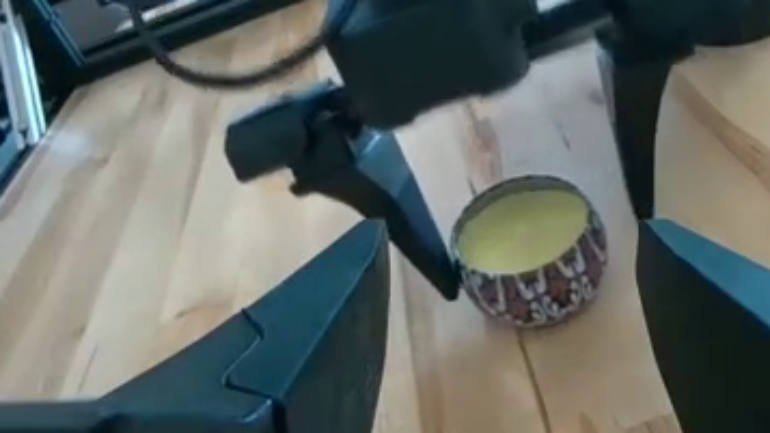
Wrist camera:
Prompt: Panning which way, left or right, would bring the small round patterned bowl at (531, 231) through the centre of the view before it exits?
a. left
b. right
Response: b

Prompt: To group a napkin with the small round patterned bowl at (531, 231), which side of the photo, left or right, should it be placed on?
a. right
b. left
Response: a

